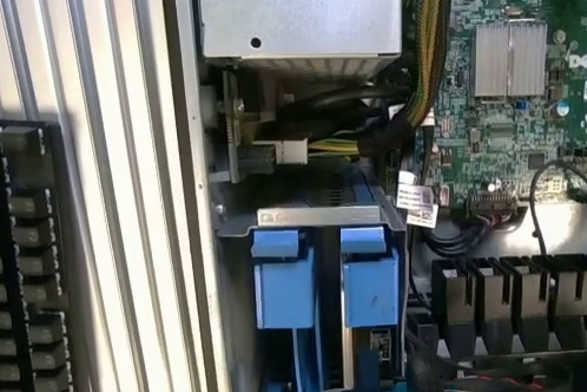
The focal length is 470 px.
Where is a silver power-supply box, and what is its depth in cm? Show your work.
Location: (295, 2)
Edges: (200, 5), (400, 5)
Span in pixels = 400 - 200 = 200 px
Physical span: about 6.2 cm
Depth = focal length * physical span / span in pixels = 470 * 6.2 / 200 = 14.6 cm
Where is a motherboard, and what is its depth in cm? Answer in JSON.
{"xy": [580, 91], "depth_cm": 30.1}
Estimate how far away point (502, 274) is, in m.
0.254
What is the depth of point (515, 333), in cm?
25.5
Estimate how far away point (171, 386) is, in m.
0.368
